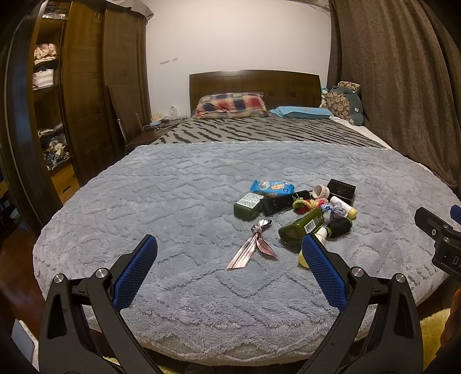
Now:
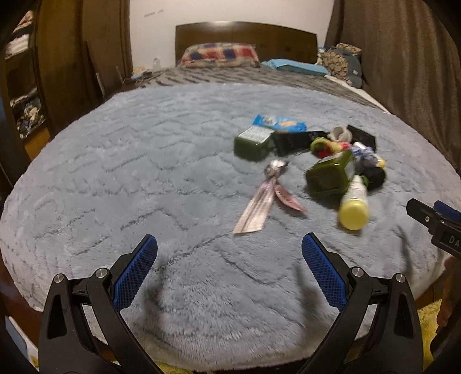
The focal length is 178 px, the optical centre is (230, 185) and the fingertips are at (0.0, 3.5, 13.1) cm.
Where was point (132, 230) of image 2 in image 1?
[165, 264]
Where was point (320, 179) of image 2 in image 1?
[288, 234]
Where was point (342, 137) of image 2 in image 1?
[321, 194]
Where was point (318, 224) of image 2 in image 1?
[284, 264]
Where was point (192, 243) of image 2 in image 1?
[202, 272]
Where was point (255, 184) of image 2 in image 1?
[245, 238]
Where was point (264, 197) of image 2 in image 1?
[248, 247]
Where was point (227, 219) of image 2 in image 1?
[224, 260]
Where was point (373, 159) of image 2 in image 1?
[341, 212]
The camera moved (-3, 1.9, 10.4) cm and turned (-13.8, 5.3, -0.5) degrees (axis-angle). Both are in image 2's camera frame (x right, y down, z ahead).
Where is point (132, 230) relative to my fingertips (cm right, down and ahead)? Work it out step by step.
Same point in image 1: (165, 264)
Lens distortion: large, but it has little effect on this depth
With the camera's turn undone = (165, 264) rotated by (13.8, -5.3, 0.5) degrees = (151, 218)
Disparity in x = 151 - 132 = 19 px
Pixels from centre = 151 - 230 = -79 px
Depth = (focal length * move right - pixels from centre * move ahead) / disparity = (178 * (-3) - (-79) * 10.4) / 19 = (-534 - (-821.6)) / 19 = 287.6 / 19 = 15.1 cm
Right of the camera: about -9.6 cm
Down from the camera: about 4.5 cm
Offset = (right, down, depth) - fingertips = (-9.6, 4.5, 15.1) - (0.0, 3.5, 13.1) = (-9.6, 1.0, 2.0) cm
Between the fingers? no
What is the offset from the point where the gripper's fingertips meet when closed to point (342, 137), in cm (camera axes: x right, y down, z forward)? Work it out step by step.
Same point in image 1: (321, 194)
Lens distortion: too large to triangulate
Depth by eye: about 24.9 cm
Right of the camera: about 18.8 cm
Down from the camera: about -8.0 cm
Offset = (right, down, depth) - fingertips = (18.8, -8.0, 24.9) - (0.0, 3.5, 13.1) = (18.8, -11.5, 11.8) cm
Between the fingers? no
